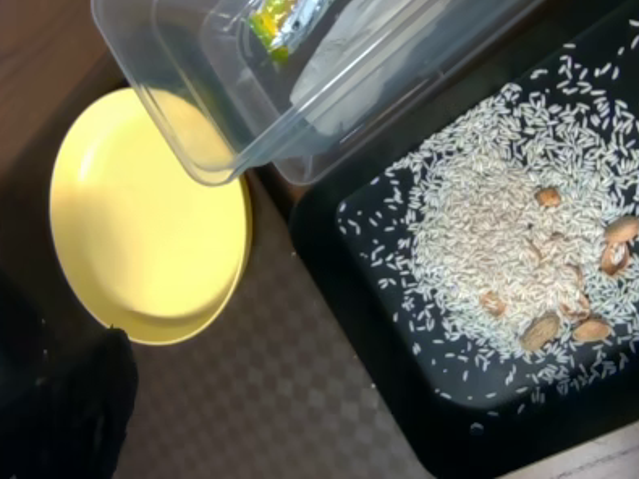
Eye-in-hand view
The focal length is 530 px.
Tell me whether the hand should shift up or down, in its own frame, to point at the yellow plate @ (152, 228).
down
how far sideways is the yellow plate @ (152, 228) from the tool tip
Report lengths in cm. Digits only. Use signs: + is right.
-17.9
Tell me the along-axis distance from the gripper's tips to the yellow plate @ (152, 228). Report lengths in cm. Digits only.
27.3
